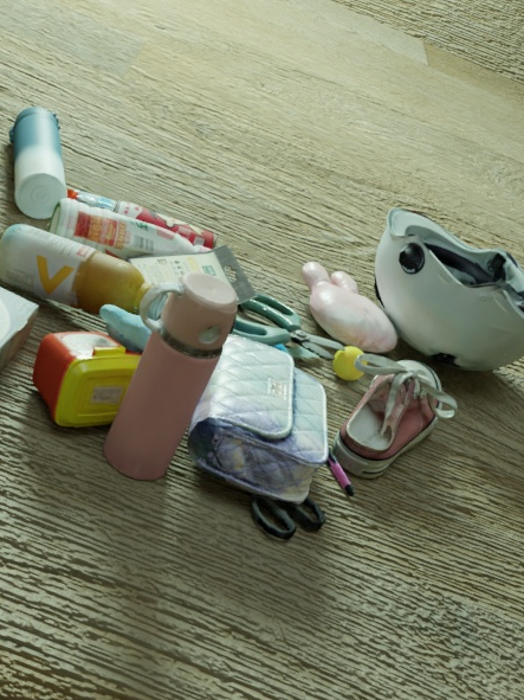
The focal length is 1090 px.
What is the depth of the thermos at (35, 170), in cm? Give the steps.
Opposite edges: (35, 106), (41, 219)
Actual span across the view ≈ 14.7 cm
Apparent span = √((41 - 35)² + (219 - 106)²) = 113 px
Depth = focal length · actual span / apparent span = 1090 · 14.7 / 113 = 141.8 cm
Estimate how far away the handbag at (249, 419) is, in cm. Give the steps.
Opposite edges: (289, 354), (231, 485)
Actual span across the view ≈ 14.2 cm
Apparent span = √((289 - 231)² + (485 - 354)²) = 143 px
Depth = focal length · actual span / apparent span = 1090 · 14.2 / 143 = 108.2 cm
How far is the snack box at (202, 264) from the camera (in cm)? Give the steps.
Opposite edges: (138, 308), (253, 286)
Actual span across the view ≈ 13.4 cm
Apparent span = √((253 - 138)² + (308 - 286)²) = 117 px
Depth = focal length · actual span / apparent span = 1090 · 13.4 / 117 = 124.8 cm
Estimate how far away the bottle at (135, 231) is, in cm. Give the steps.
Opposite edges: (57, 206), (204, 252)
Actual span across the view ≈ 18.4 cm
Apparent span = √((204 - 57)² + (252 - 206)²) = 154 px
Depth = focal length · actual span / apparent span = 1090 · 18.4 / 154 = 130.2 cm
